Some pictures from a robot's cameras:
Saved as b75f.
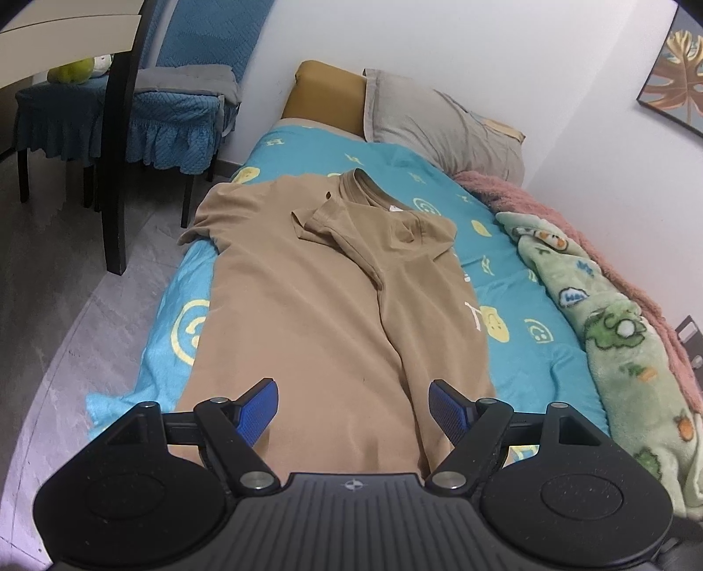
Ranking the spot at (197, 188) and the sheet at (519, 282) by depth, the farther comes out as the spot at (197, 188).
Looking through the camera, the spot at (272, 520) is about 5cm away.
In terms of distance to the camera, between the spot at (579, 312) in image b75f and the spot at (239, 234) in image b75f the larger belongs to the spot at (579, 312) in image b75f.
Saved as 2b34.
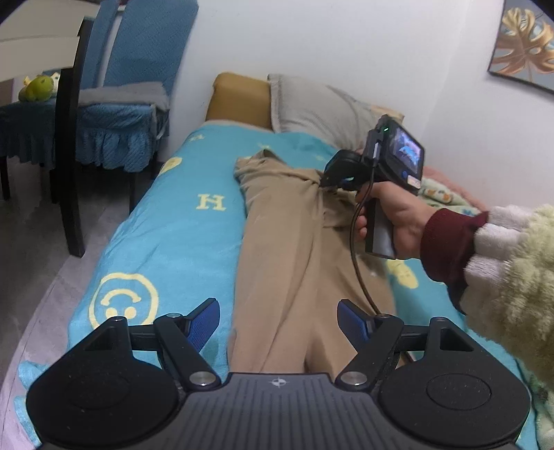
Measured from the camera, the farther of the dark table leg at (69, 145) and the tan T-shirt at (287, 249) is the dark table leg.
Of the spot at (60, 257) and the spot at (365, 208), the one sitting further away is the spot at (60, 257).
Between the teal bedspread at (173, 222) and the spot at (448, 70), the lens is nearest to the teal bedspread at (173, 222).
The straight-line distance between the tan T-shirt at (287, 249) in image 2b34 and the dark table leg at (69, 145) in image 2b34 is 61cm.
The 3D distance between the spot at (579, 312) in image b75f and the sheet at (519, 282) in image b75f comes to 17cm.
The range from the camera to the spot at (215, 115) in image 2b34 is 92cm.
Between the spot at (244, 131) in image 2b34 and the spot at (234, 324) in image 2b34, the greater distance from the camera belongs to the spot at (244, 131) in image 2b34.
